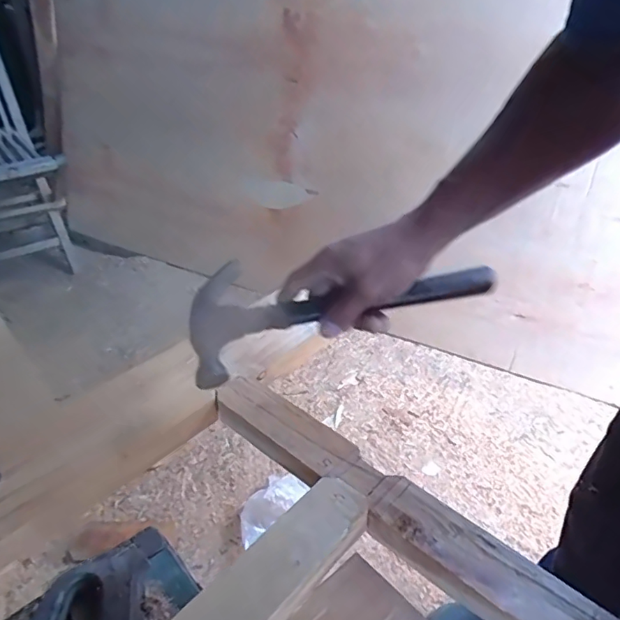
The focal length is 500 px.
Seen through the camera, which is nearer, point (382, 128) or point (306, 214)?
point (382, 128)

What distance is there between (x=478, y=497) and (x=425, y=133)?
2.728 feet

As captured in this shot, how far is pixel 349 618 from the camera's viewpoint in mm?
378

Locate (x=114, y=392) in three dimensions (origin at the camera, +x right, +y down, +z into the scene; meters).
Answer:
(-0.213, 0.089, 0.550)

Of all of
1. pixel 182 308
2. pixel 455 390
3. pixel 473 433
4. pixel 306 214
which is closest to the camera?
pixel 473 433

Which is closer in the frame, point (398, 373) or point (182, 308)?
point (398, 373)

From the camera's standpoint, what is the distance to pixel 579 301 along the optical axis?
1.17 m

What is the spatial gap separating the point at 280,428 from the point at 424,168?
91.6cm

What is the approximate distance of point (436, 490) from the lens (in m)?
1.04

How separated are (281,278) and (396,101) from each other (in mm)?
579

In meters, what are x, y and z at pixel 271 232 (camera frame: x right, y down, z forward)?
(-0.111, -0.224, 1.448)

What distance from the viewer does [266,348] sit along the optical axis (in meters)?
0.60

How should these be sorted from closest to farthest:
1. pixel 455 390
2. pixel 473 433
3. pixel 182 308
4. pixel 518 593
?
pixel 518 593
pixel 473 433
pixel 455 390
pixel 182 308

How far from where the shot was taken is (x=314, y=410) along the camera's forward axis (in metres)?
1.23

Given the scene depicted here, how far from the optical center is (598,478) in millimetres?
569

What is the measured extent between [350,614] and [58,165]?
175.5cm

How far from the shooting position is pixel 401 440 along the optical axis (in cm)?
113.9

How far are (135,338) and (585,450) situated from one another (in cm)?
122.1

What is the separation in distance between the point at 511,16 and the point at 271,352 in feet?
3.39

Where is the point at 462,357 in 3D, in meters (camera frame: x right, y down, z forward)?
(0.409, 0.126, 1.351)

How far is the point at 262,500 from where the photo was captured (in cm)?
93.6

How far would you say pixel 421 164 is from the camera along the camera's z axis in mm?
1230
